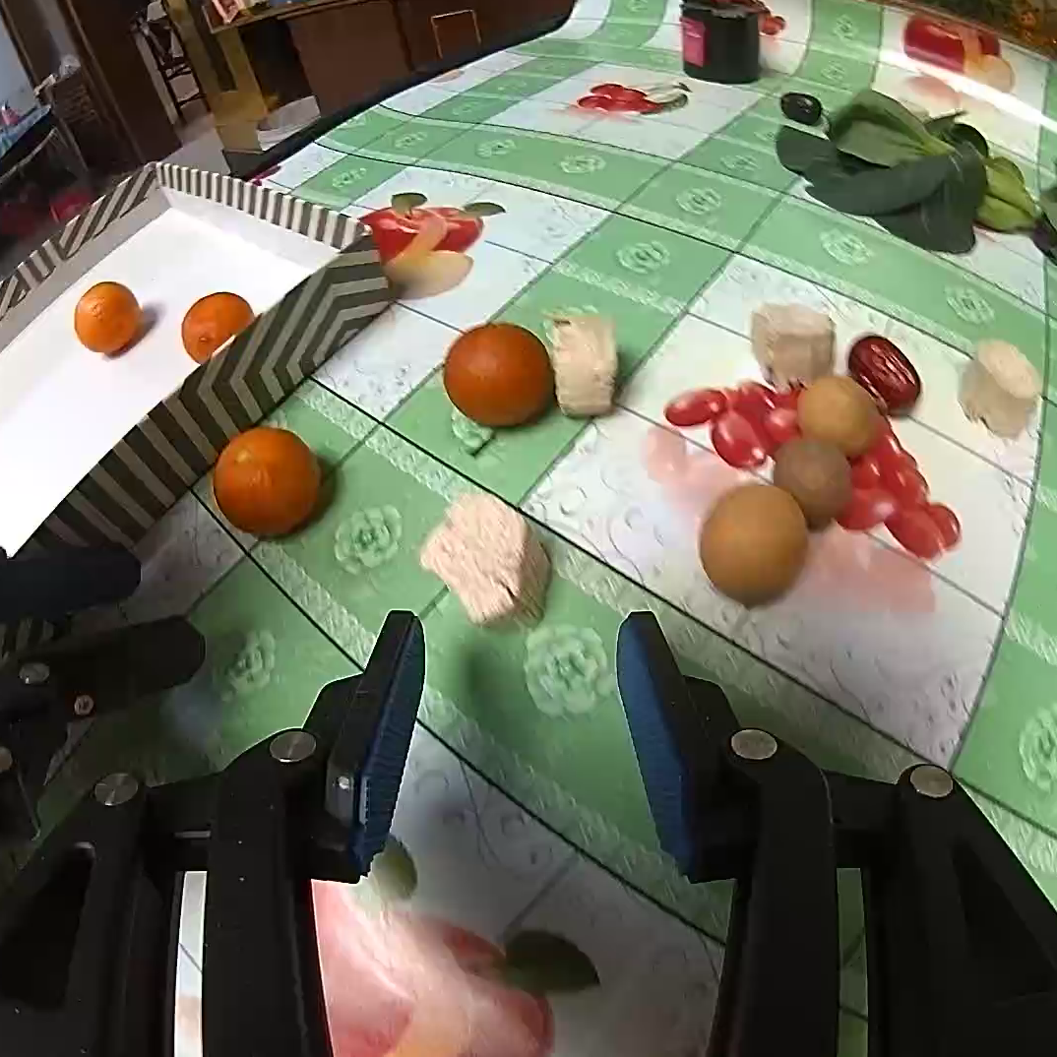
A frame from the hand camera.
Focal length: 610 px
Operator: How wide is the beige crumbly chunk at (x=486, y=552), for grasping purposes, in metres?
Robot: about 0.023 metres
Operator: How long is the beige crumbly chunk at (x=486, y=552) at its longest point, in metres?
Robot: about 0.034 metres
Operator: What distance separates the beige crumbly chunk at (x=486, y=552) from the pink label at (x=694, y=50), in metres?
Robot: about 0.390 metres
